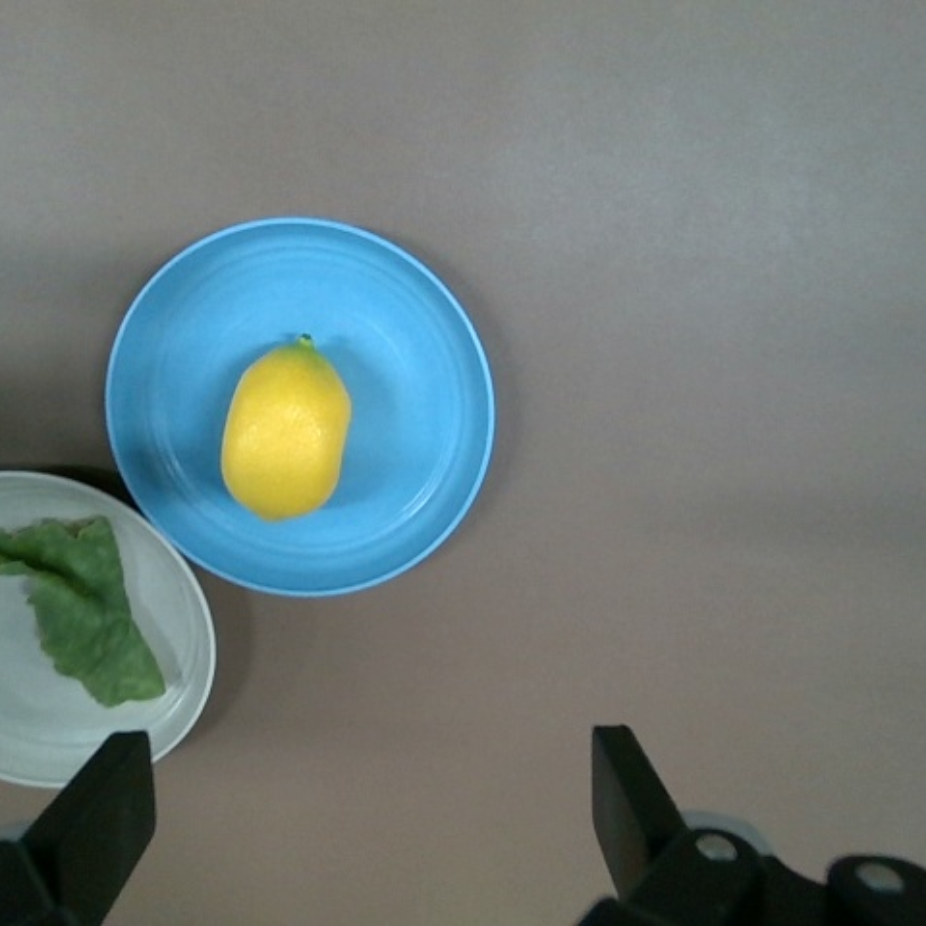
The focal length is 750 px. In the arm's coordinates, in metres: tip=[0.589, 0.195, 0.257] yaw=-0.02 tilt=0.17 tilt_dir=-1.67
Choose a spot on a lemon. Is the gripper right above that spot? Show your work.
Lemon: pixel (288, 423)
Where the gripper would land: (403, 448)
Gap right in the image ≈ -0.052 m
Gap up in the image ≈ 0.028 m
Image right, in the arm's axes = (cos(yaw), sin(yaw)) = (cos(-0.02), sin(-0.02)) = (1.000, -0.020)
Image up, in the arm's axes = (-sin(yaw), cos(yaw)) = (0.020, 1.000)
Move = gap right × image right + gap up × image up = -0.052 × (1.000, -0.020) + 0.028 × (0.020, 1.000) = (-0.051, 0.029) m
Target = tip + move = (0.589, 0.195) + (-0.051, 0.029) = (0.538, 0.224) m
Length of the move = √((-0.051)² + 0.029²) = 0.059 m
Lined up (within 0.02 m)? 0.059 ≥ 0.02, so no
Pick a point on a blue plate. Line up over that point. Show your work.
Blue plate: pixel (261, 284)
Where the gripper would land: (403, 448)
Gap right in the image ≈ -0.071 m
Gap up in the image ≈ 0.088 m
Image right, in the arm's axes = (cos(yaw), sin(yaw)) = (cos(-0.02), sin(-0.02)) = (1.000, -0.020)
Image up, in the arm's axes = (-sin(yaw), cos(yaw)) = (0.020, 1.000)
Move = gap right × image right + gap up × image up = -0.071 × (1.000, -0.020) + 0.088 × (0.020, 1.000) = (-0.069, 0.089) m
Target = tip + move = (0.589, 0.195) + (-0.069, 0.089) = (0.520, 0.284) m
Length of the move = √((-0.069)² + 0.089²) = 0.113 m
Already lined up (within 0.02 m)? 0.113 ≥ 0.02, so no
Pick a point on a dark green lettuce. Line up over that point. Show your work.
Dark green lettuce: pixel (95, 645)
Where the gripper would land: (403, 448)
Gap right in the image ≈ -0.177 m
Gap up in the image ≈ -0.108 m
Image right, in the arm's axes = (cos(yaw), sin(yaw)) = (cos(-0.02), sin(-0.02)) = (1.000, -0.020)
Image up, in the arm's axes = (-sin(yaw), cos(yaw)) = (0.020, 1.000)
Move = gap right × image right + gap up × image up = -0.177 × (1.000, -0.020) + (-0.108) × (0.020, 1.000) = (-0.179, -0.104) m
Target = tip + move = (0.589, 0.195) + (-0.179, -0.104) = (0.410, 0.091) m
Length of the move = √((-0.179)² + (-0.104)²) = 0.207 m
Already lined up (within 0.02 m)? 0.207 ≥ 0.02, so no
